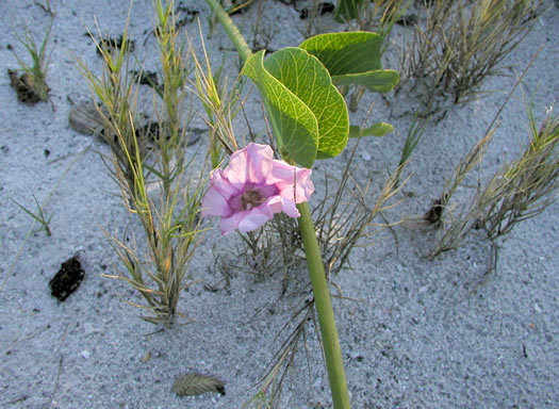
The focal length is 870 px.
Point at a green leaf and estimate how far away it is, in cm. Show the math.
Pixel: (300, 103)
Edge pixels: (263, 51), (331, 157)
Size in the image = √((331 − 263)² + (157 − 51)²) = 126 px
Physical size ≈ 7.4 cm
Depth = focal length × physical size / size in the image = 870 × 7.4 / 126 = 51.1 cm
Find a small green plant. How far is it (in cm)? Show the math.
Pixel: (32, 71)
Edge pixels: (29, 31), (30, 102)
Size in the image = √((30 − 29)² + (102 − 31)²) = 71 px
Physical size ≈ 5.4 cm
Depth = focal length × physical size / size in the image = 870 × 5.4 / 71 = 66.2 cm
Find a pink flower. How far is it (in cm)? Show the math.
Pixel: (255, 190)
Edge pixels: (202, 205), (310, 173)
Size in the image = √((310 − 202)² + (205 − 173)²) = 113 px
Physical size ≈ 6.5 cm
Depth = focal length × physical size / size in the image = 870 × 6.5 / 113 = 50.0 cm
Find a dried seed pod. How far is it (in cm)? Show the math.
Pixel: (197, 385)
Edge pixels: (173, 385), (224, 385)
Size in the image = 224 − 173 = 51 px
Physical size ≈ 3.1 cm
Depth = focal length × physical size / size in the image = 870 × 3.1 / 51 = 52.9 cm
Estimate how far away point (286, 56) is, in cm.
50.6
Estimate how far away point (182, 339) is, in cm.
55.6
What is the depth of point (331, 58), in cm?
57.1
